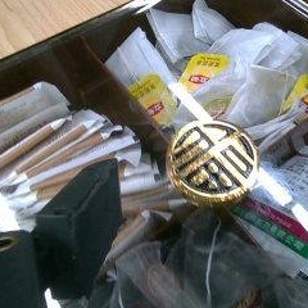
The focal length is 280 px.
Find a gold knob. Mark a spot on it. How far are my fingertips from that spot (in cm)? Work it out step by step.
Where the fingertips would meet: pixel (216, 170), depth ~ 11.2 cm
Gold knob: pixel (214, 162), depth ~ 9.5 cm
Ahead = object depth - fingertip depth = 9.5 - 11.2 = -1.7 cm
Right of the fingertips ~ -0.2 cm
Down from the fingertips ~ -0.4 cm
Straight-line distance = sqrt(ahead**2 + right**2 + down**2) = sqrt((-1.7)**2 + (-0.2)**2 + (-0.4)**2) = 1.8 cm
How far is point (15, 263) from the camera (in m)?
0.053
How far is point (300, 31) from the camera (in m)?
0.185
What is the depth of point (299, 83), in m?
0.178
